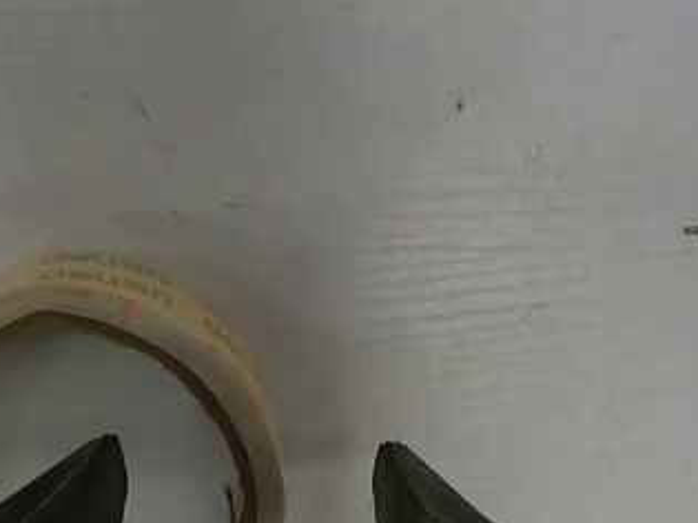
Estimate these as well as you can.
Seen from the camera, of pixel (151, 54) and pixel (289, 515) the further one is pixel (289, 515).
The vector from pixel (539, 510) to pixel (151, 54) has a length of 12.0 centimeters.
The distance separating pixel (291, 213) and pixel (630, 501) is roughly 9.7 centimeters.
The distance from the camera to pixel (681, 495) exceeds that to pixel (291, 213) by 3.0 centimeters.
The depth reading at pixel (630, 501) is 18.5 centimeters.
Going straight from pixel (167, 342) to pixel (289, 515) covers 5.4 centimeters.
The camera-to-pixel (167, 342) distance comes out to 14.2 centimeters.
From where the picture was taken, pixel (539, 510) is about 18.3 centimeters away.
